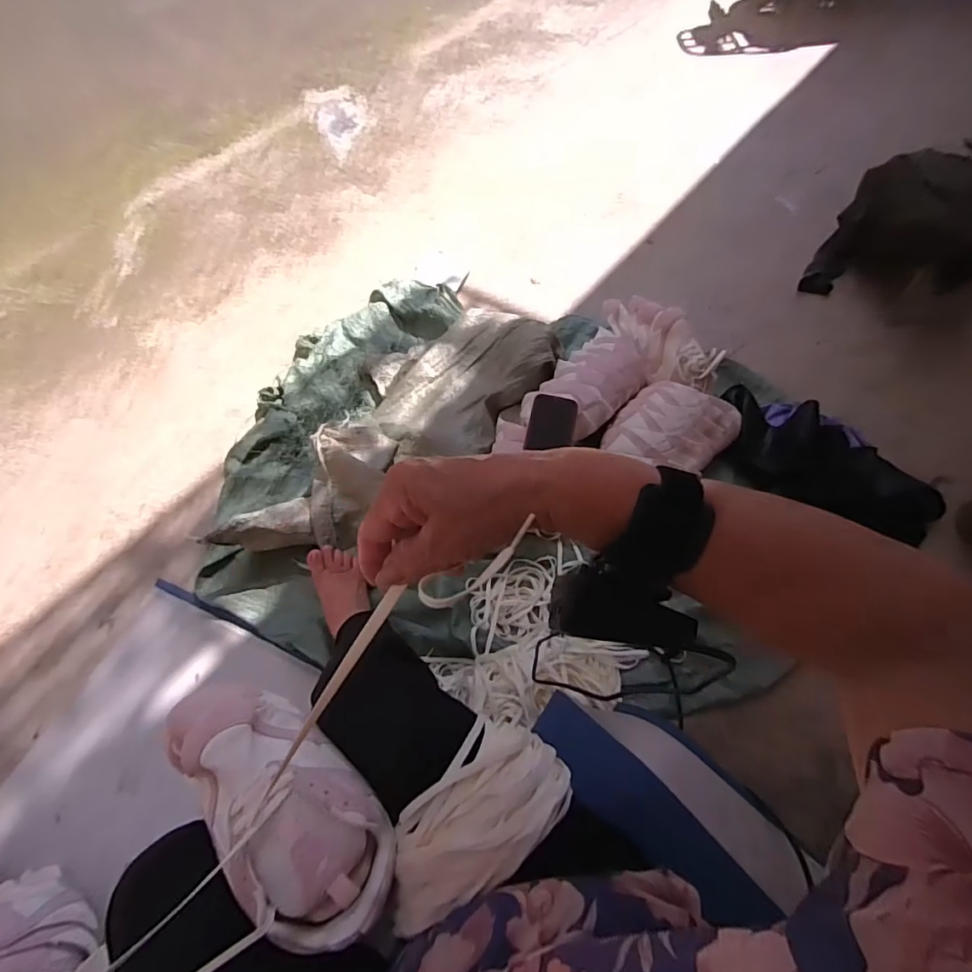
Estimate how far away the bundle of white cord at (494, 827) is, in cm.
44.0
